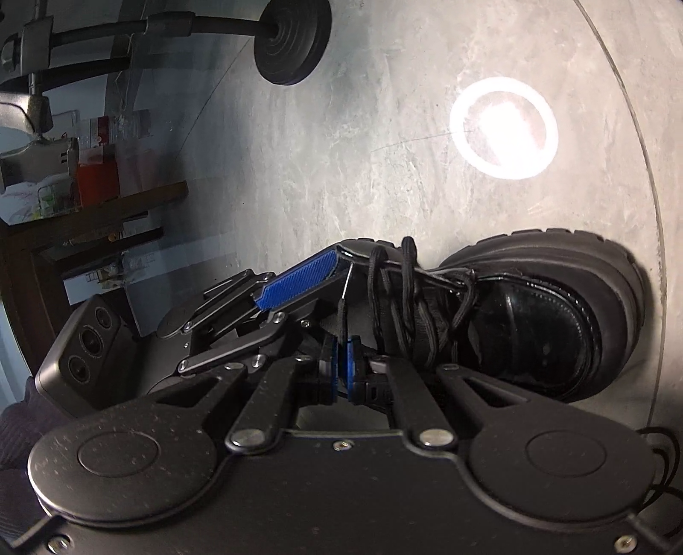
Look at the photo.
[request] how far away is the spot at pixel (171, 214) from the camera in this shot
(Unit: m)
[reply] The distance from the camera to the spot at pixel (171, 214) is 0.701 m.
[request] how far away is the spot at pixel (457, 178) from the camera in this shot
(Unit: m)
[reply] The distance from the camera to the spot at pixel (457, 178) is 0.193 m.
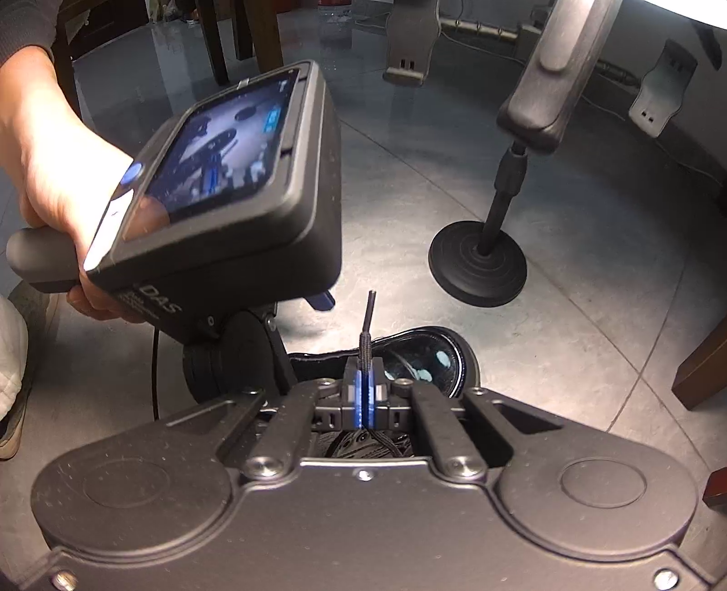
[request] how far away is the spot at pixel (371, 569) from the camera in this shot
(Unit: m)
[reply] The distance from the camera to the spot at pixel (371, 569) is 0.033 m.
[request] how far away is the spot at pixel (596, 377) from the camera in this shot
(Unit: m)
[reply] The distance from the camera to the spot at pixel (596, 377) is 0.249 m.
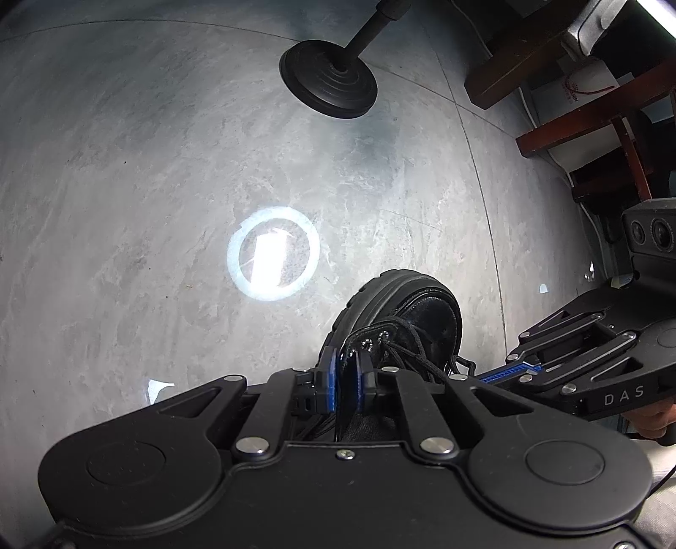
[request] how far away is the spot at pixel (572, 118) from the camera in this shot
(Unit: m)
[reply] The distance from the camera to the spot at pixel (572, 118) is 0.401 m.
[request] how far away is the spot at pixel (569, 170) from the camera in this shot
(Unit: m)
[reply] The distance from the camera to the spot at pixel (569, 170) is 0.657 m.
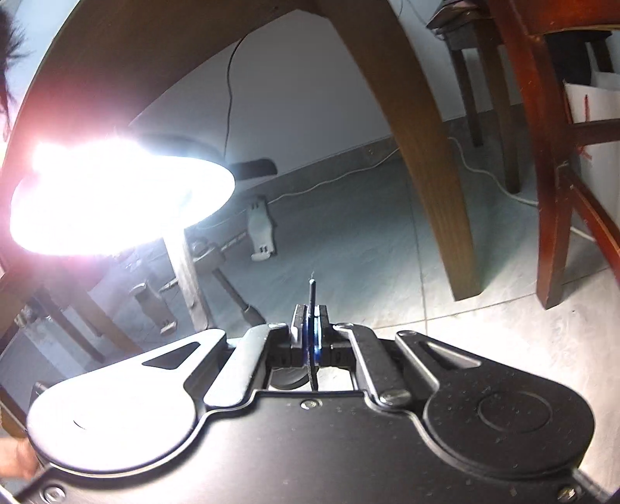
[request] how far away is the spot at pixel (385, 228) from the camera in this shot
(Unit: m)
[reply] The distance from the camera to the spot at pixel (385, 228) is 0.701 m.
[request] how far away is the spot at pixel (142, 266) from the camera in this shot
(Unit: m)
[reply] The distance from the camera to the spot at pixel (142, 266) is 1.467 m.
